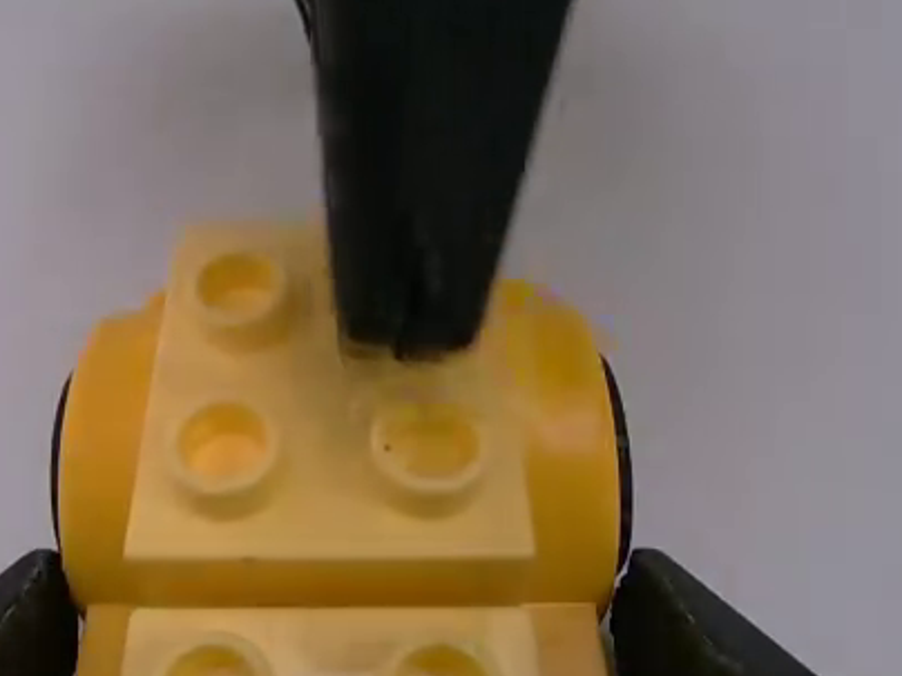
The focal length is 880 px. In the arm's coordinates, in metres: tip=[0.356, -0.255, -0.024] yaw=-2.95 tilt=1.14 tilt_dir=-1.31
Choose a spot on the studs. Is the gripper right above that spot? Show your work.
Studs: at (226, 449)
Going straight down, the gripper lands at: (334, 603)
Offset right in the picture ≈ -0.005 m
Offset up in the picture ≈ 0.004 m
Picture right, in the arm's axes = (cos(yaw), sin(yaw)) = (cos(-2.95), sin(-2.95)) = (-0.982, -0.190)
Picture up, in the arm's axes = (-sin(yaw), cos(yaw)) = (0.190, -0.982)
Move = offset right × picture right + offset up × picture up = -0.005 × (-0.982, -0.190) + 0.004 × (0.190, -0.982) = (0.006, -0.003) m
Target = tip + move = (0.356, -0.255) + (0.006, -0.003) = (0.362, -0.258) m
Length of the move = √(0.006² + (-0.003)²) = 0.007 m
Lined up (within 0.02 m)? 0.007 < 0.02, so yes
